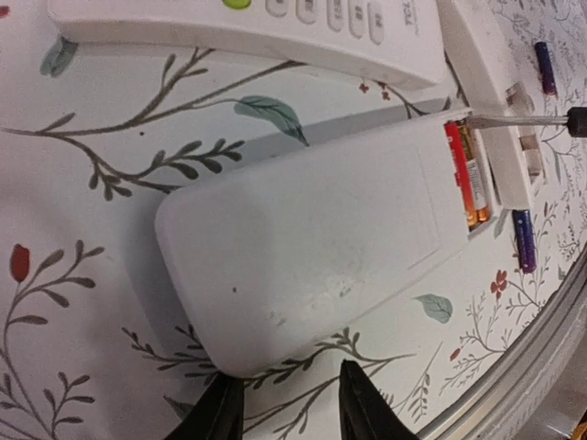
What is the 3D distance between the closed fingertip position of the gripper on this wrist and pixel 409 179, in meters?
0.074

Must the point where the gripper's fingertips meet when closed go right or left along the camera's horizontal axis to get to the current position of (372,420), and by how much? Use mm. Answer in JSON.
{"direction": "right", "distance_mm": 19}

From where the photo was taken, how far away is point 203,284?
7.1cm

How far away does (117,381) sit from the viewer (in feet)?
0.263

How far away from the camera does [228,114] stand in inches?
3.57

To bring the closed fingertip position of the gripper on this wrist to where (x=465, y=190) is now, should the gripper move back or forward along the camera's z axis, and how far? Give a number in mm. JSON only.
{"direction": "forward", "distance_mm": 19}

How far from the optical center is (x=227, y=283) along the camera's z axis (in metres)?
0.073

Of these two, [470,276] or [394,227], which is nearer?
[394,227]

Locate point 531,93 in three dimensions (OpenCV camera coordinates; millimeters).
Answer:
(169, -86, 164)

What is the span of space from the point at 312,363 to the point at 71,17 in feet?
0.440

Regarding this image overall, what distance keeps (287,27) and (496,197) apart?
0.434ft

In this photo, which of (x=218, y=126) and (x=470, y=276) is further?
(x=470, y=276)

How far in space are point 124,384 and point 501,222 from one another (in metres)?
0.190

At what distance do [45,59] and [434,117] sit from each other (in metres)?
0.134

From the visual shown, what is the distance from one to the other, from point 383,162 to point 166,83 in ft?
0.228

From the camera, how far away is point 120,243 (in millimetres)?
80

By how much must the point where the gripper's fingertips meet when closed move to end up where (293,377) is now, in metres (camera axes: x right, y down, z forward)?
(0.001, 0.007, 0.010)

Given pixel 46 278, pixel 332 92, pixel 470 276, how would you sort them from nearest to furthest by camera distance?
pixel 46 278 → pixel 332 92 → pixel 470 276

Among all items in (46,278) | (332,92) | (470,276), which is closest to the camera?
(46,278)

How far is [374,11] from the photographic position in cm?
9.1

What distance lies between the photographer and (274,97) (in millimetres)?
96

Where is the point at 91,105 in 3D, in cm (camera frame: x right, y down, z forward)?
(-5.8, -3.2, 7.5)

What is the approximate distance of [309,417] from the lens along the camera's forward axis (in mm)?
107

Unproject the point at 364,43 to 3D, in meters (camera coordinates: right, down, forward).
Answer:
(0.024, -0.056, 0.090)

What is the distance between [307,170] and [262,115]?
28mm

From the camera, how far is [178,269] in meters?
0.069

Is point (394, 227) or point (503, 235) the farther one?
point (503, 235)
